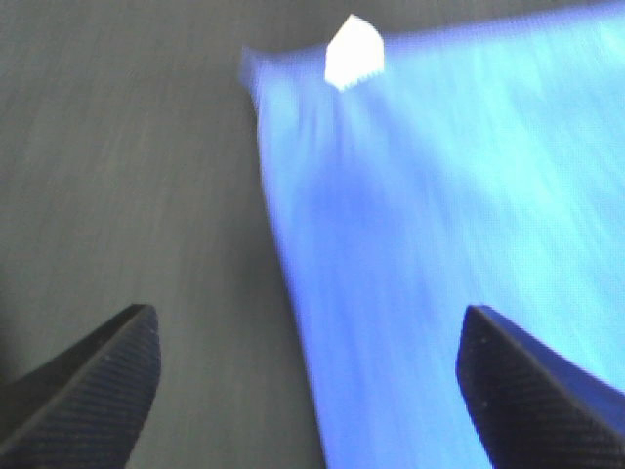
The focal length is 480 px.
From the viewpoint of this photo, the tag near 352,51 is two hundred seventy-five millimetres away.
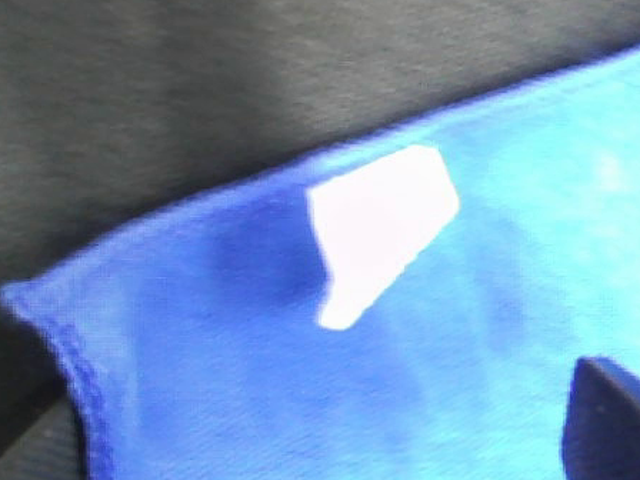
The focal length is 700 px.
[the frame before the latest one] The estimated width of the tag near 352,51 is thirty-three millimetres.
